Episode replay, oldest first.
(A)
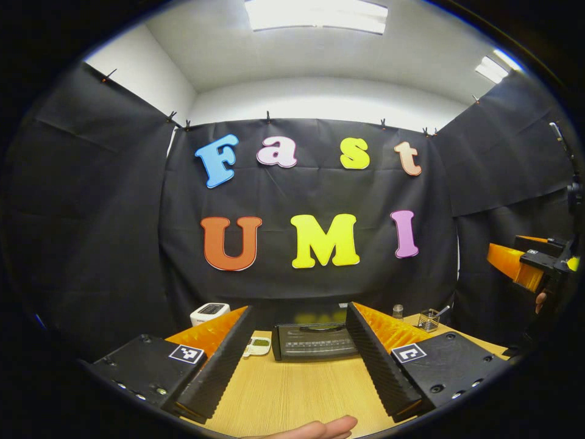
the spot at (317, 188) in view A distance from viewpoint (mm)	975
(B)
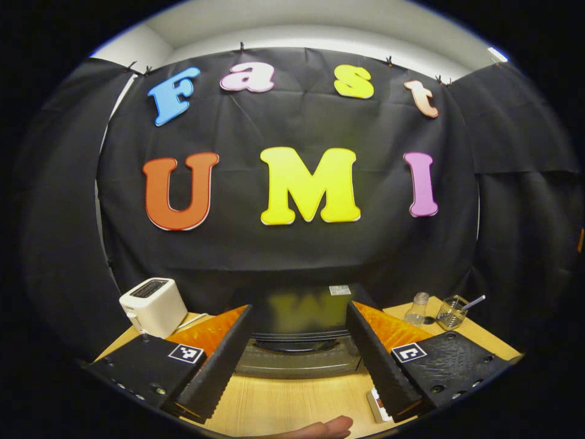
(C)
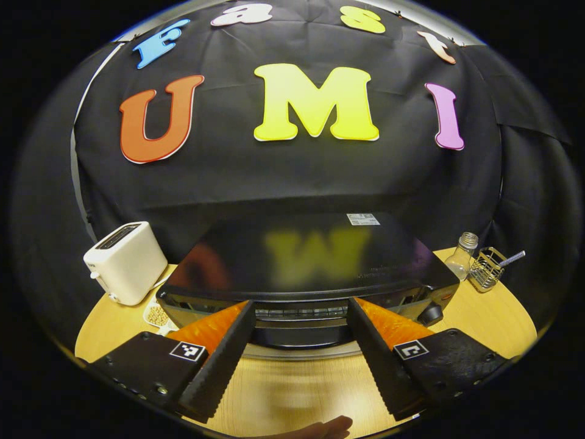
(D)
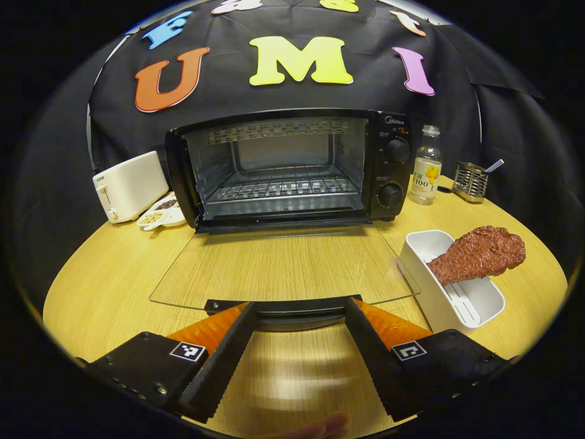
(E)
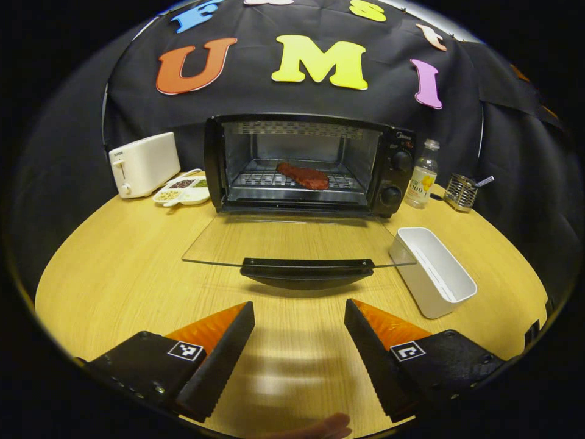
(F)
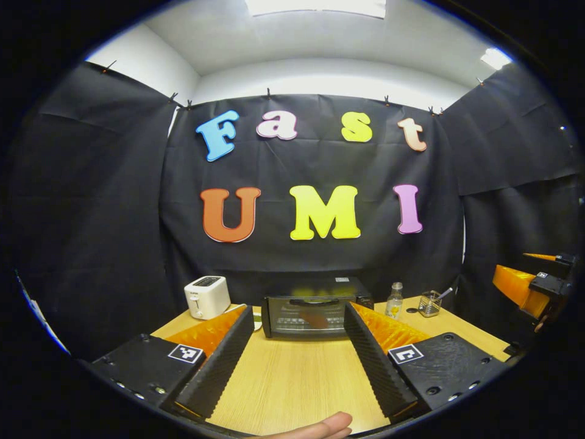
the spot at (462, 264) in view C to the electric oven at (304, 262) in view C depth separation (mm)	38
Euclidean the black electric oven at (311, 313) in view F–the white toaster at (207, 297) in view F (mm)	370
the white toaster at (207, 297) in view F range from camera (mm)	599
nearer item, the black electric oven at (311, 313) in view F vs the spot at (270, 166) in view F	black electric oven at (311, 313) in view F
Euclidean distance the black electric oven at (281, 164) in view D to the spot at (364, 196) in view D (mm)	235
